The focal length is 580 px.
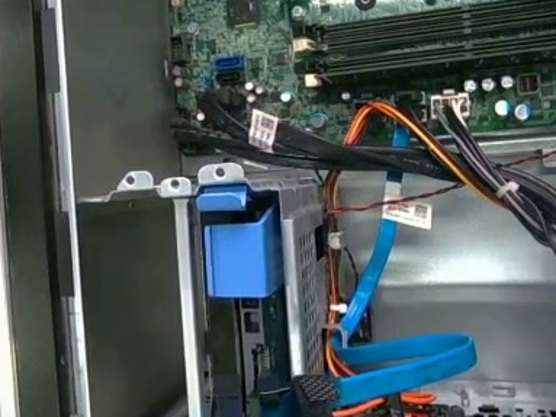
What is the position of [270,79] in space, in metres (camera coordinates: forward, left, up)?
(0.342, 0.005, 0.077)

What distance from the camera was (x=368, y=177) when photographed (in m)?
0.344

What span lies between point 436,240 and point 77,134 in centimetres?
21.4

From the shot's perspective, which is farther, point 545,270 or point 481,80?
point 545,270

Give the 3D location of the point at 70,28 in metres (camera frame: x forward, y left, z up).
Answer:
(0.233, 0.087, 0.076)

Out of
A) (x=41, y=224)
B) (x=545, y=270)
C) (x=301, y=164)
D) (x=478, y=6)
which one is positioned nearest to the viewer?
(x=41, y=224)

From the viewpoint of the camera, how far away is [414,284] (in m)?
0.349

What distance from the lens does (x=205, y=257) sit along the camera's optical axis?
21.0 cm

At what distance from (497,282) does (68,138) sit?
24.8cm

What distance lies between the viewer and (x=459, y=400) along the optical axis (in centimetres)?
33.9

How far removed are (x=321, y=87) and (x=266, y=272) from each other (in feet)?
0.527

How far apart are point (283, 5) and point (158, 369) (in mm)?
221

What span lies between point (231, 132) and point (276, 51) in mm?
80

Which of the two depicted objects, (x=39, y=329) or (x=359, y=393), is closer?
(x=359, y=393)

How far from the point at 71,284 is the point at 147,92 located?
0.139m

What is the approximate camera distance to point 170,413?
31.5 cm

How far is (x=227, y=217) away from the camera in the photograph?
20.9 centimetres

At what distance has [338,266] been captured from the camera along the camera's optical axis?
0.287m

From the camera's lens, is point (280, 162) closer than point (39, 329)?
No

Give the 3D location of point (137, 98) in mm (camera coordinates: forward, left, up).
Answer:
(301, 75, 59)

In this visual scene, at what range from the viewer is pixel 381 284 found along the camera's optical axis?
35.4 centimetres

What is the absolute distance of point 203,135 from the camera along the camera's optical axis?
0.302 metres

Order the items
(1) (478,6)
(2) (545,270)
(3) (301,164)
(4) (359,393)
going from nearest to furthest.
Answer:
(4) (359,393)
(3) (301,164)
(1) (478,6)
(2) (545,270)
